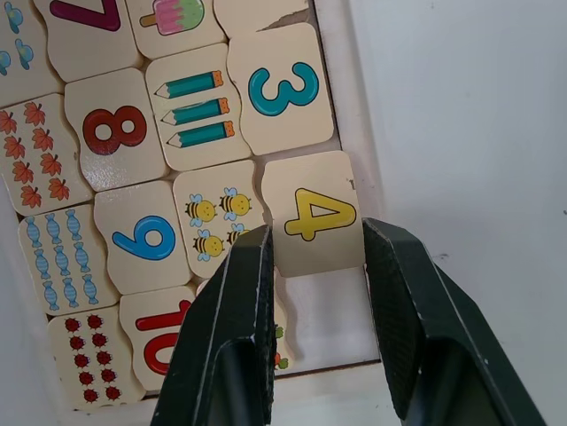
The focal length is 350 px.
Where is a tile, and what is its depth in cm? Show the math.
Pixel: (196, 99)
Edges: (184, 53), (211, 165)
Span in the image = √((211 − 184)² + (165 − 53)²) = 115 px
Physical span ≈ 3.6 cm
Depth = focal length × physical span / span in the image = 350 × 3.6 / 115 = 11.0 cm
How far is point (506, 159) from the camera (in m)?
0.11
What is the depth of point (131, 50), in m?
0.11
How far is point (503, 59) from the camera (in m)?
0.10
